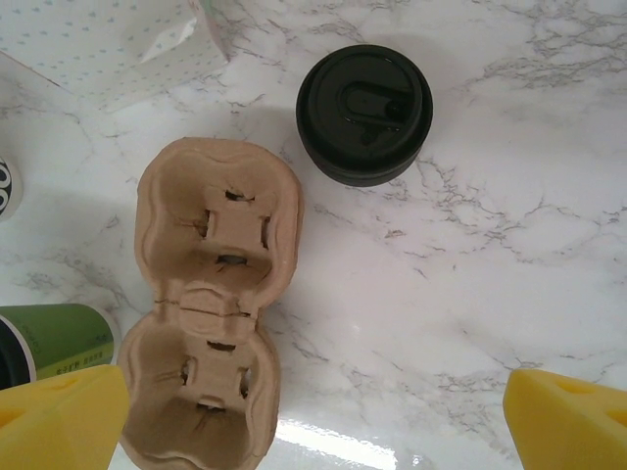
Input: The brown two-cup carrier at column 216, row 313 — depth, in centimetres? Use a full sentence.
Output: In camera coordinates, the brown two-cup carrier at column 216, row 313 has a depth of 24.0 centimetres.
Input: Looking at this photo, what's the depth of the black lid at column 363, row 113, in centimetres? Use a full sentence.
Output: In camera coordinates, the black lid at column 363, row 113 has a depth of 24.1 centimetres.
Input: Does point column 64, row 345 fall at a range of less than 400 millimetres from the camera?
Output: Yes
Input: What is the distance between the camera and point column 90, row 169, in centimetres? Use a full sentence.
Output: Measured from the camera, point column 90, row 169 is 31.6 centimetres away.
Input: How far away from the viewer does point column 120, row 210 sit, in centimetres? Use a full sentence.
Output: Point column 120, row 210 has a depth from the camera of 31.2 centimetres.
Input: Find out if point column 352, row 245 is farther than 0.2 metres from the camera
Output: Yes
